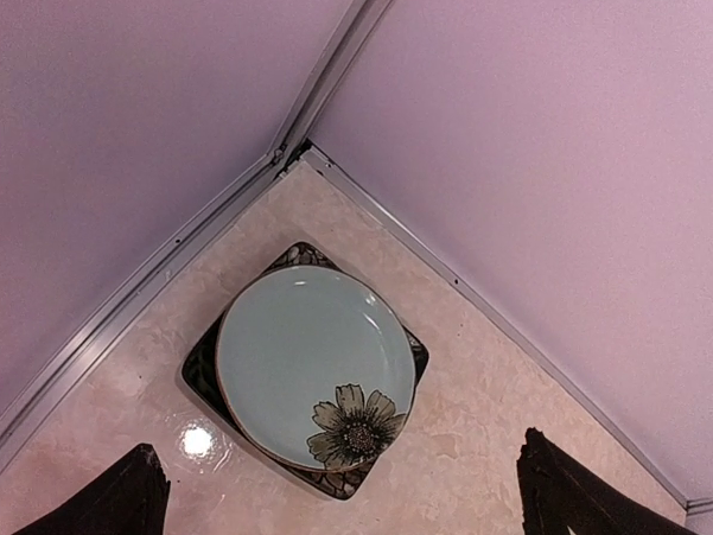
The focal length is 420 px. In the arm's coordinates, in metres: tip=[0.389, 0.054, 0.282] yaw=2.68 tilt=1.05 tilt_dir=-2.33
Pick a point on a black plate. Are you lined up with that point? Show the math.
Black plate: at (201, 373)
Spot straight below the gripper: (191, 471)
Error right in the picture ≈ -0.001 m
Error up in the picture ≈ 0.082 m
Picture right, in the arm's axes = (cos(yaw), sin(yaw)) = (cos(2.68), sin(2.68)) = (-0.895, 0.445)
Picture up, in the arm's axes = (-sin(yaw), cos(yaw)) = (-0.445, -0.895)
Move = error right * picture right + error up * picture up = -0.001 * (-0.895, 0.445) + 0.082 * (-0.445, -0.895) = (-0.036, -0.074) m
New position = tip + move = (0.389, 0.054) + (-0.036, -0.074) = (0.353, -0.020) m
Distance to move = sqrt((-0.036)^2 + (-0.074)^2) = 0.082 m
Lined up (within 0.02 m)? 0.082 >= 0.02, so no
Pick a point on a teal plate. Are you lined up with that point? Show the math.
Teal plate: at (310, 355)
Spot straight below the gripper: (191, 471)
Error right in the picture ≈ 0.099 m
Error up in the picture ≈ 0.113 m
Picture right, in the arm's axes = (cos(yaw), sin(yaw)) = (cos(2.68), sin(2.68)) = (-0.895, 0.445)
Picture up, in the arm's axes = (-sin(yaw), cos(yaw)) = (-0.445, -0.895)
Move = error right * picture right + error up * picture up = 0.099 * (-0.895, 0.445) + 0.113 * (-0.445, -0.895) = (-0.139, -0.057) m
New position = tip + move = (0.389, 0.054) + (-0.139, -0.057) = (0.250, -0.003) m
Distance to move = sqrt((-0.139)^2 + (-0.057)^2) = 0.150 m
Lined up (within 0.02 m)? 0.150 >= 0.02, so no
